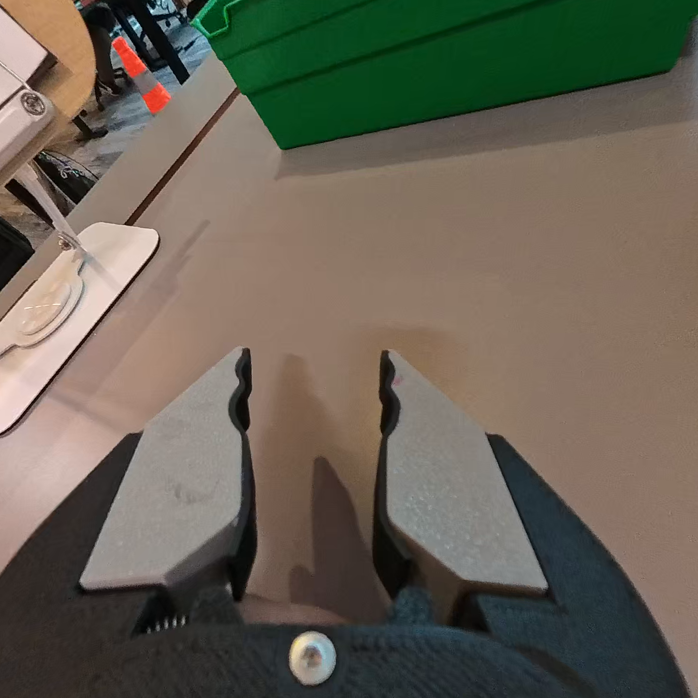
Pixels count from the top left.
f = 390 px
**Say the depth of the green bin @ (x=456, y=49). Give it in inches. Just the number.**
9.9

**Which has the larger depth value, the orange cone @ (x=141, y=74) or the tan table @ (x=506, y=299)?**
orange cone

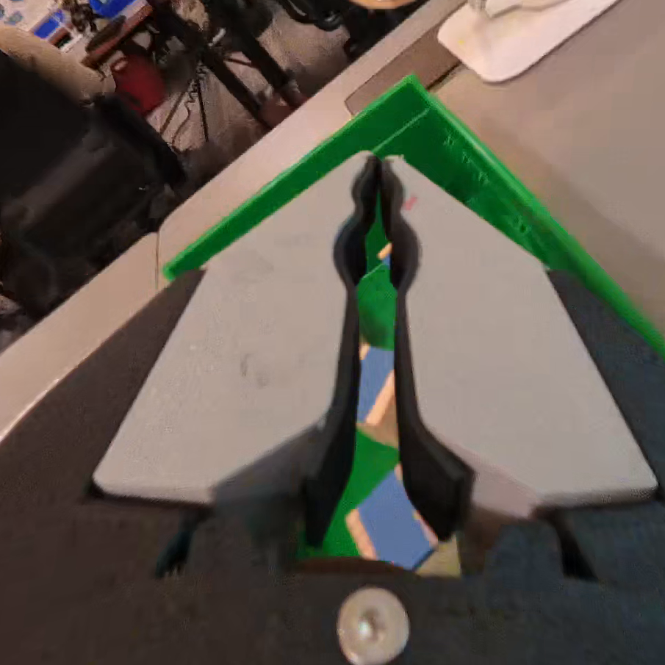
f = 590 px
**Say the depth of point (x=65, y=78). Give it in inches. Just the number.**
68.4

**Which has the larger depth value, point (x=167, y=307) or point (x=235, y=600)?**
point (x=167, y=307)

